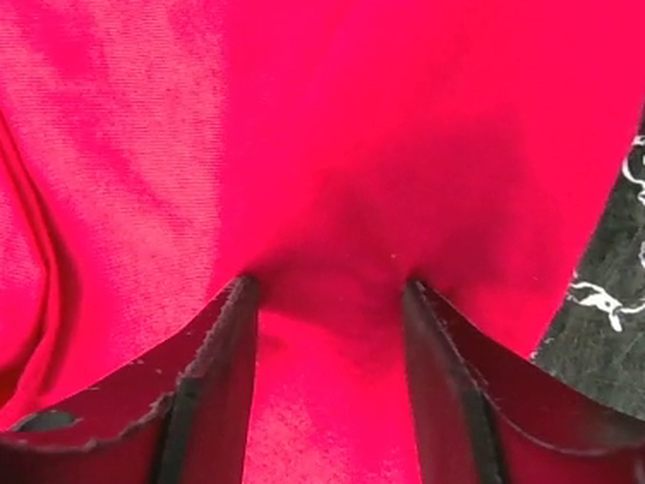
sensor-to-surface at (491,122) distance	131 millimetres
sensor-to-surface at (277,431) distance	166 millimetres
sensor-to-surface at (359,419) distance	161 millimetres
